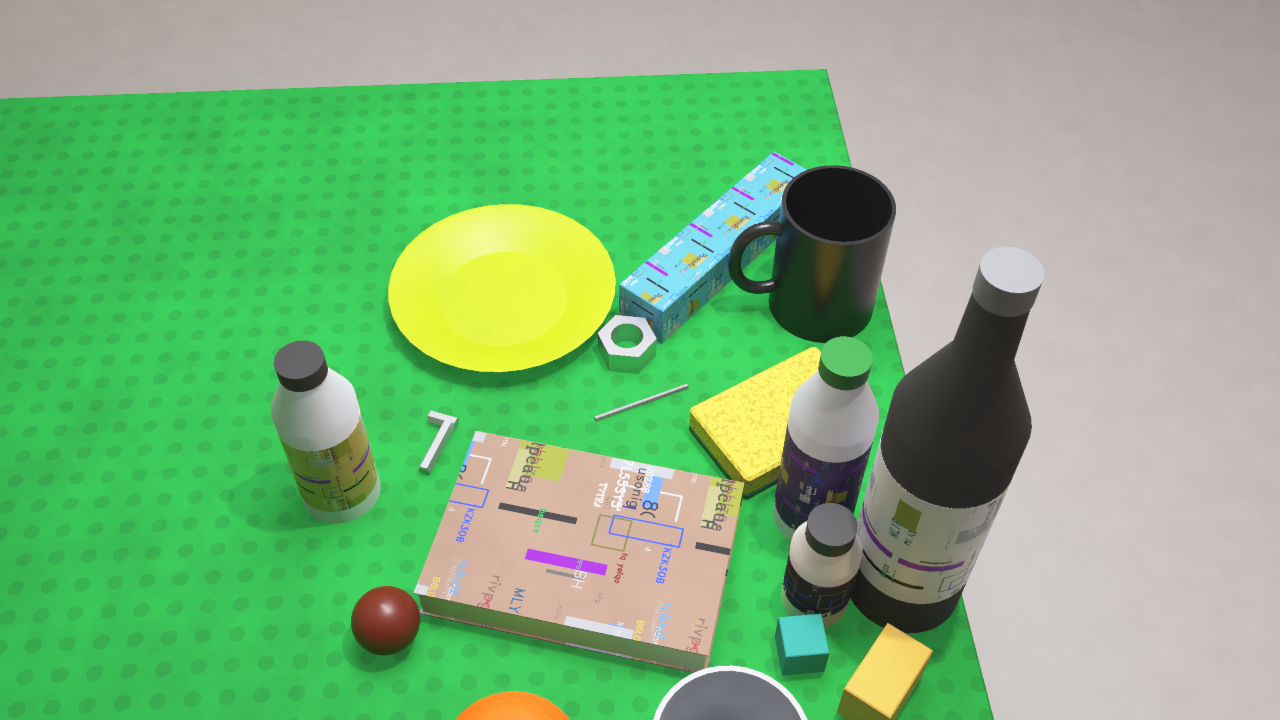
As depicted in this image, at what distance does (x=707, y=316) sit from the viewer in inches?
37.92

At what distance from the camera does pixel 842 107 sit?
2.284 metres

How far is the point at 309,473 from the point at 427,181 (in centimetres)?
34.6

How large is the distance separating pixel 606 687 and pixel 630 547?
0.293 feet

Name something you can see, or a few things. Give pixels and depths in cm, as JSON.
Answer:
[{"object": "ball", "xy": [385, 620], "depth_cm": 75.3}, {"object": "plate", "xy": [501, 288], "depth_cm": 97.4}]

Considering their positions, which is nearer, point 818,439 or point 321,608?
point 818,439

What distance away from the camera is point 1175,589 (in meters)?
1.661

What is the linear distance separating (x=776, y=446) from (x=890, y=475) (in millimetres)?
168

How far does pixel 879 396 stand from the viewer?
3.003ft

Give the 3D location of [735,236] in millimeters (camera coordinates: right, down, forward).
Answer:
(75, -96, 964)

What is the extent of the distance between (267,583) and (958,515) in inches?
17.53

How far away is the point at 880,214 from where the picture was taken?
0.917 m

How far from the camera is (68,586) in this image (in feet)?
2.661

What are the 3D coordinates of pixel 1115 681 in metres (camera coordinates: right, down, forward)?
(0.607, 0.411, 1.577)

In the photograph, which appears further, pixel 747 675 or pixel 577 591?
pixel 577 591

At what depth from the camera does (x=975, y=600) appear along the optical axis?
5.407ft

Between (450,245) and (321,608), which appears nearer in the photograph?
(321,608)

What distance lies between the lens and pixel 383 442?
885mm
